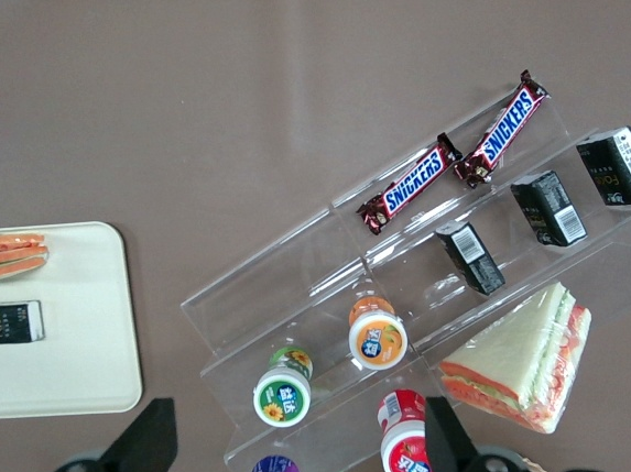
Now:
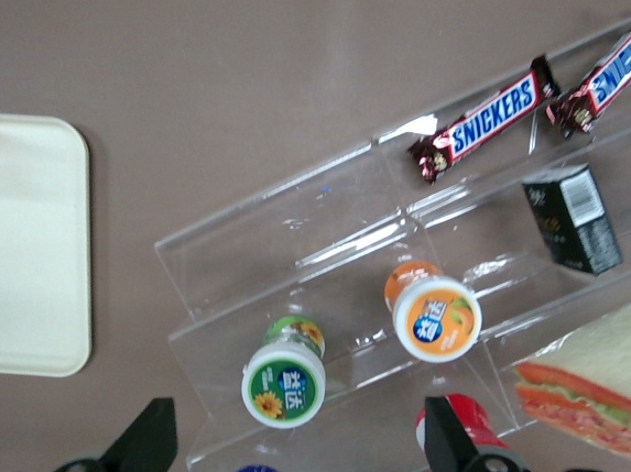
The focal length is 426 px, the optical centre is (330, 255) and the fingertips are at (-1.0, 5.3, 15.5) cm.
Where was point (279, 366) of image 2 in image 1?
[276, 385]
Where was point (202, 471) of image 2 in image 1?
[235, 464]
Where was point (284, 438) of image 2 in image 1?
[289, 434]
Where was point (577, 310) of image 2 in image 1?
[481, 319]
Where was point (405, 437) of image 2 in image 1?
[374, 423]
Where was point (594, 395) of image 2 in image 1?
[476, 379]
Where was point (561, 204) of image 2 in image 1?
[455, 249]
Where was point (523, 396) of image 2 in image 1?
[447, 385]
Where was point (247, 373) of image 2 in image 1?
[256, 392]
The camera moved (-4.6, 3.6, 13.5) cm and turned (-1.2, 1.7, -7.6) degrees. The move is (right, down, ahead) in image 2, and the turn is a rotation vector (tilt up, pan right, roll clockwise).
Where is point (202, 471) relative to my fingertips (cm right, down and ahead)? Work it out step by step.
Match in image 1: (235, 464)
Lens distortion: small
With the camera's turn undone = (235, 464) rotated by (1.2, -1.7, 7.6) degrees = (196, 440)
Disparity in y = 440 - 471 = -31 px
Pixels from centre = 440 - 255 = 185 px
Depth = (focal length * move down - pixels from centre * move ahead) / disparity = (426 * 3.6 - 185 * 13.5) / (-31) = (1533.6 - 2497.5) / (-31) = -963.9 / (-31) = 31.1 cm
Right of the camera ≈ -9.5 cm
Down from the camera ≈ 15.9 cm
Offset = (right, down, depth) - fingertips = (-9.5, 15.9, 31.1) - (-1.0, 5.3, 15.5) = (-8.5, 10.6, 15.6) cm
Between the fingers? no
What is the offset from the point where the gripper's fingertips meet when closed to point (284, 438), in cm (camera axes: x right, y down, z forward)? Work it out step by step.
Match in image 1: (289, 434)
Lens distortion: small
With the camera's turn undone = (289, 434) rotated by (1.2, -1.7, 7.6) degrees = (254, 417)
Disparity in x = 254 - 284 = -30 px
Pixels from centre = 254 - 330 = -76 px
Depth = (focal length * move right - pixels from centre * move ahead) / disparity = (426 * (-4.6) - (-76) * 13.5) / (-30) = (-1959.6 - (-1026)) / (-30) = -933.6 / (-30) = 31.1 cm
Right of the camera = (x - centre x) * depth / focal length = (284 - 330) * 31.1 / 426 = -3.4 cm
Down from the camera = (y - centre y) * depth / focal length = (438 - 255) * 31.1 / 426 = 13.4 cm
Offset = (right, down, depth) - fingertips = (-3.4, 13.4, 31.1) - (-1.0, 5.3, 15.5) = (-2.4, 8.1, 15.6) cm
Between the fingers? no
